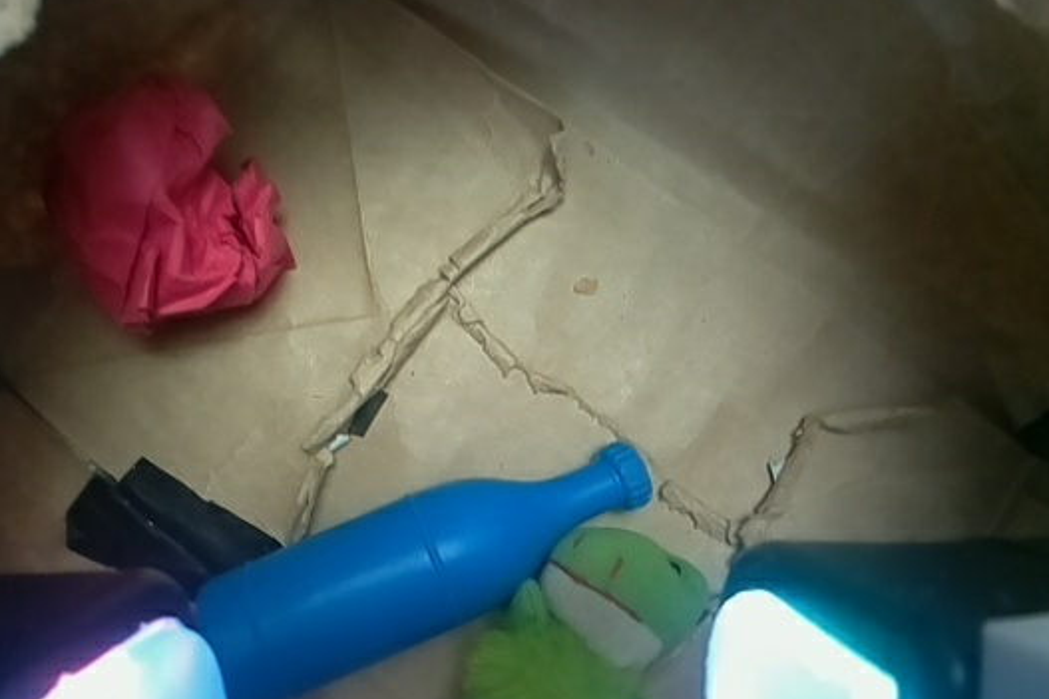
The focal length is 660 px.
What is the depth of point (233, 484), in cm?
17.6
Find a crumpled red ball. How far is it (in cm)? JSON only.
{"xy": [166, 212], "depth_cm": 14.0}
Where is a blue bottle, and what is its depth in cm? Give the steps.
Location: (405, 578)
Opposite edges: (401, 498), (456, 626)
Size in the image = √((456 - 401)² + (626 - 498)²) = 139 px
Physical size ≈ 3.2 cm
Depth = focal length · physical size / size in the image = 660 · 3.2 / 139 = 15.2 cm
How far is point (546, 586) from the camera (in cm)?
15.2
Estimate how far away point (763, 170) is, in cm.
16.8
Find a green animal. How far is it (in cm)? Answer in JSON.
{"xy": [572, 678], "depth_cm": 14.2}
